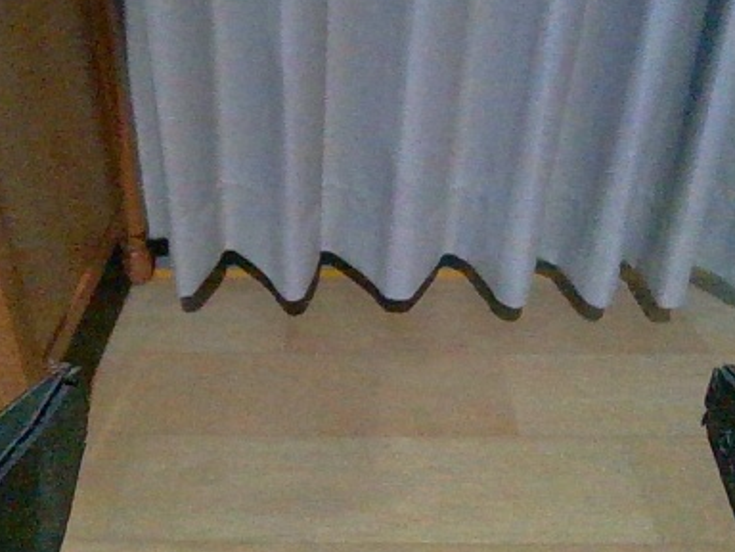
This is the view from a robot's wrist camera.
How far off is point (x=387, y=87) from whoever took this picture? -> about 0.85 m
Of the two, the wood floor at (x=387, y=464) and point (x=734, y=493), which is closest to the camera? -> point (x=734, y=493)
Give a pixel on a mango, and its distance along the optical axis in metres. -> mango not visible
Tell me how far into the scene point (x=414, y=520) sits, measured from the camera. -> about 0.73 m
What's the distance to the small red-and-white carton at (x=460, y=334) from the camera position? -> no small red-and-white carton in this image
